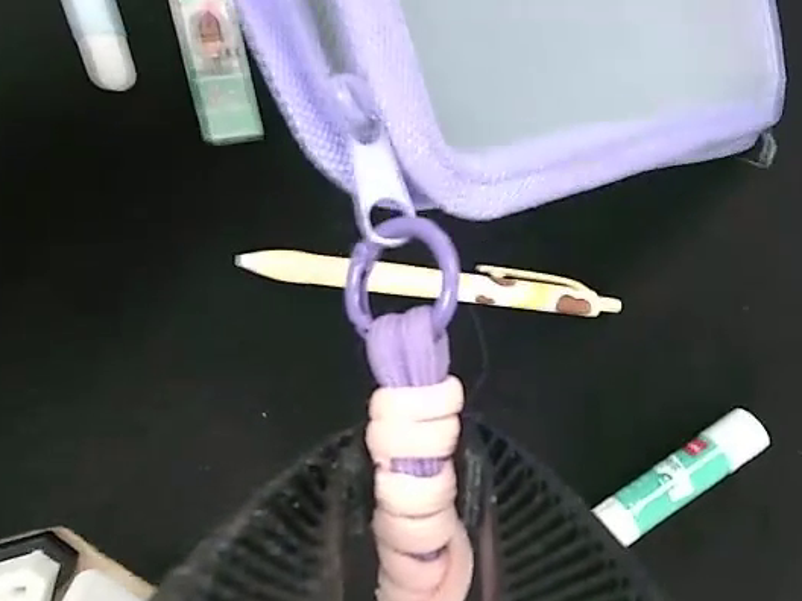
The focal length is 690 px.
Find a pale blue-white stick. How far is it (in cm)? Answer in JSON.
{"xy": [101, 37], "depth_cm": 21.7}
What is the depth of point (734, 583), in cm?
32.5
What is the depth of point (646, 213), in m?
0.285
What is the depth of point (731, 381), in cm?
30.9
